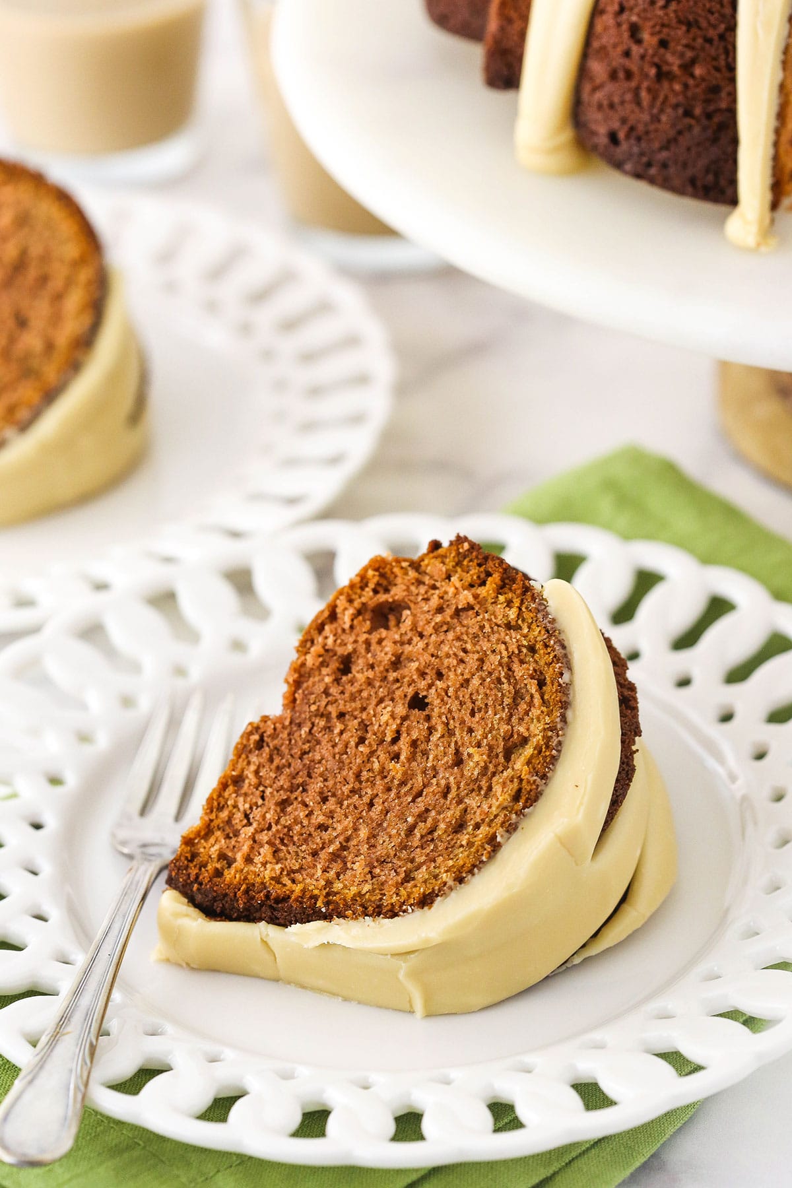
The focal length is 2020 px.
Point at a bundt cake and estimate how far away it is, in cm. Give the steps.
Pixel: (429, 797)
Edges: (190, 965), (618, 655)
Apparent span = √((618 - 190)² + (965 - 655)²) = 528 px
Actual span ≈ 10.2 cm
Distance = focal length × actual span / apparent span = 2020 × 10.2 / 528 = 39.0 cm
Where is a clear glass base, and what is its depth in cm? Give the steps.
Pixel: (125, 162)
Edges: (20, 160), (200, 152)
Apparent span = √((200 - 20)² + (160 - 152)²) = 180 px
Actual span ≈ 6.7 cm
Distance = focal length × actual span / apparent span = 2020 × 6.7 / 180 = 75.2 cm
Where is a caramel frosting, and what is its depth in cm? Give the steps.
Pixel: (501, 895)
Edges: (163, 959), (661, 781)
Apparent span = √((661 - 163)² + (959 - 781)²) = 529 px
Actual span ≈ 9.9 cm
Distance = focal length × actual span / apparent span = 2020 × 9.9 / 529 = 37.8 cm
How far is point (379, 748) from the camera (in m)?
0.402
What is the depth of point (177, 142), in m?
0.755
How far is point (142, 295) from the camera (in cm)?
65.3
